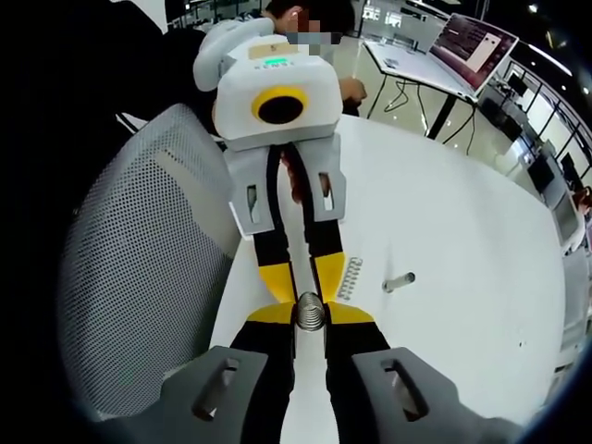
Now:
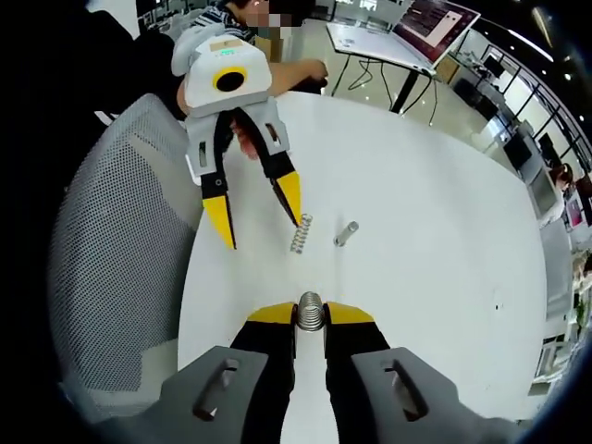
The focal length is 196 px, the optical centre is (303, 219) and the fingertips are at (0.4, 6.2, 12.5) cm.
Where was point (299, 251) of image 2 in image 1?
[348, 298]
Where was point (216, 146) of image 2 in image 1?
[270, 193]
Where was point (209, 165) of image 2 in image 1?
[264, 219]
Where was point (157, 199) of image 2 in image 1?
[187, 222]
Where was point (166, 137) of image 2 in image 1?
[198, 155]
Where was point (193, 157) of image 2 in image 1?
[240, 206]
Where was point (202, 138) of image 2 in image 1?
[249, 180]
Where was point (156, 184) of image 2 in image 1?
[186, 206]
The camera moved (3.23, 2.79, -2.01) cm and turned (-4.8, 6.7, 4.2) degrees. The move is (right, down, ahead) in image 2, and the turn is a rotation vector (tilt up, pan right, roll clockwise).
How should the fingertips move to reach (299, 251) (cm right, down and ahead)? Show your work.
In image 1: (348, 298)
Lens distortion: too large to triangulate
Depth by eye ≈ 25.1 cm
Right of the camera = (x - centre x) × depth / focal length = (299 - 303) × 25.1 / 196 = -0.5 cm
Down from the camera = (y - centre y) × depth / focal length = (251 - 219) × 25.1 / 196 = 4.1 cm
From the fingertips = (right, down, depth) - fingertips = (-0.5, 4.1, 25.1) - (0.4, 6.2, 12.5) = (-0.9, -2.1, 12.6) cm
Between the fingers? no
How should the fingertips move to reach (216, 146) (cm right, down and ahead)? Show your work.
In image 1: (270, 193)
Lens distortion: too large to triangulate
Depth by eye ≈ 15.8 cm
Right of the camera ≈ -7.9 cm
Down from the camera ≈ -6.6 cm
From the fingertips = (right, down, depth) - fingertips = (-7.9, -6.6, 15.8) - (0.4, 6.2, 12.5) = (-8.3, -12.8, 3.3) cm
Between the fingers? no
